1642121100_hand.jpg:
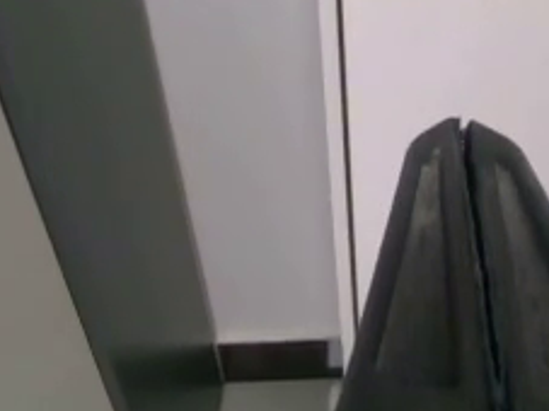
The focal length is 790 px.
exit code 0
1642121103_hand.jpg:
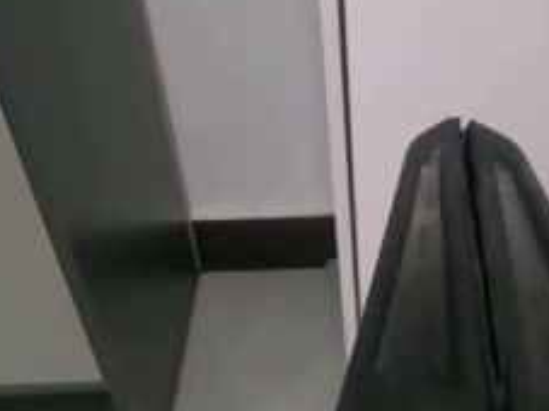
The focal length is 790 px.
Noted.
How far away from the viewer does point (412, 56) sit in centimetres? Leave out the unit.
45

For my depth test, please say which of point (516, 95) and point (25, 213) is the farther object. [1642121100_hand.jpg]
point (25, 213)

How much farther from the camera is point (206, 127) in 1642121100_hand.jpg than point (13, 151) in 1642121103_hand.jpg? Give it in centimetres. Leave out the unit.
32

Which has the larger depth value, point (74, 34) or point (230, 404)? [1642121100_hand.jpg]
point (230, 404)

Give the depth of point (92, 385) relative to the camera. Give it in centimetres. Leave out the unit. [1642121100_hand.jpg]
66

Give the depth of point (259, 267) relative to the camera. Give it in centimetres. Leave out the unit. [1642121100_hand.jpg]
96

